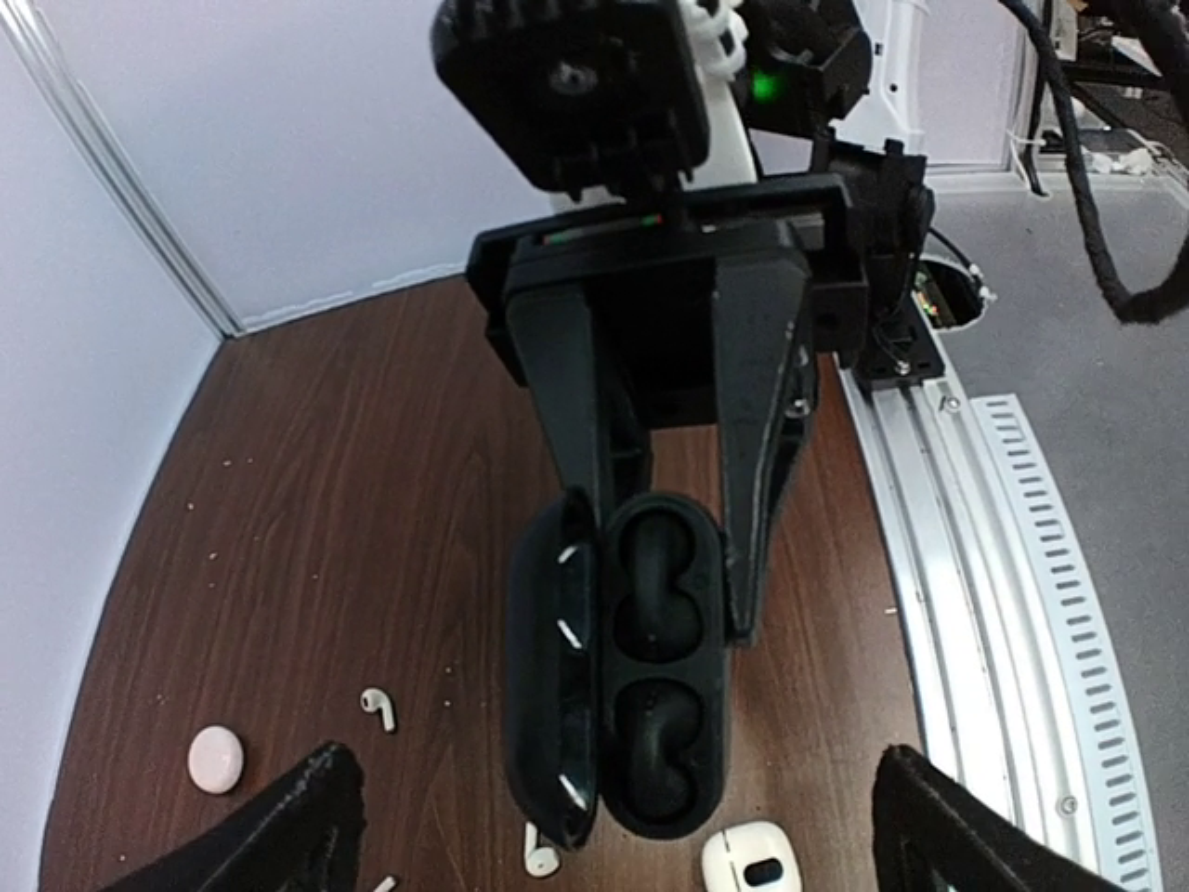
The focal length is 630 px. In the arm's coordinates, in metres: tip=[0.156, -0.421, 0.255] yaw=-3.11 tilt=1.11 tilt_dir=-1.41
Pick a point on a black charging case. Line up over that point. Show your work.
Black charging case: at (634, 681)
Spot straight below the gripper: (628, 795)
Offset right in the image: about 0.003 m
Offset up in the image: about 0.020 m
Image right, in the arm's axes = (cos(yaw), sin(yaw)) = (cos(-3.11), sin(-3.11)) = (-1.000, -0.032)
Image up, in the arm's axes = (-sin(yaw), cos(yaw)) = (0.032, -1.000)
Move = offset right * image right + offset up * image up = 0.003 * (-1.000, -0.032) + 0.020 * (0.032, -1.000) = (-0.002, -0.020) m
Target = tip + move = (0.156, -0.421) + (-0.002, -0.020) = (0.154, -0.441) m
Distance to move = sqrt((-0.002)^2 + (-0.020)^2) = 0.02010 m
Lined up to begin with (within 0.02 m)? 0.02010 >= 0.02, so no
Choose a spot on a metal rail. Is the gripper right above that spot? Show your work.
Metal rail: at (1002, 616)
Spot straight below the gripper: (628, 795)
Offset right in the image: about 0.170 m
Offset up in the image: about 0.109 m
Image right, in the arm's axes = (cos(yaw), sin(yaw)) = (cos(-3.11), sin(-3.11)) = (-1.000, -0.032)
Image up, in the arm's axes = (-sin(yaw), cos(yaw)) = (0.032, -1.000)
Move = offset right * image right + offset up * image up = 0.170 * (-1.000, -0.032) + 0.109 * (0.032, -1.000) = (-0.167, -0.114) m
Target = tip + move = (0.156, -0.421) + (-0.167, -0.114) = (-0.011, -0.535) m
Distance to move = sqrt((-0.167)^2 + (-0.114)^2) = 0.202 m
Lined up (within 0.02 m)? 0.202 >= 0.02, so no
